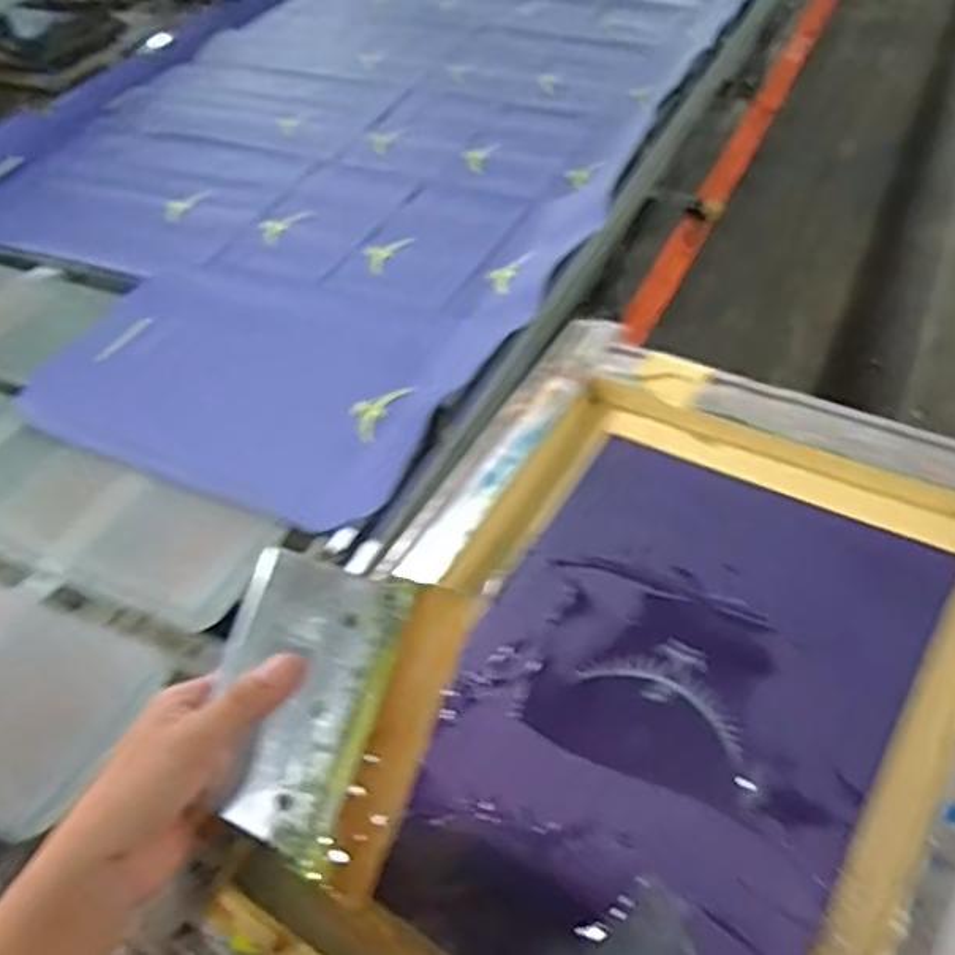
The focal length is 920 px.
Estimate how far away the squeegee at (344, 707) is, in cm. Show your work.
Opposite edges: (410, 581), (299, 874)
Actual span ~ 16.2 cm
Span in the image = sqrt((410 - 299)**2 + (874 - 581)**2) = 313 px
Depth = focal length * actual span / span in the image = 920 * 16.2 / 313 = 47.6 cm
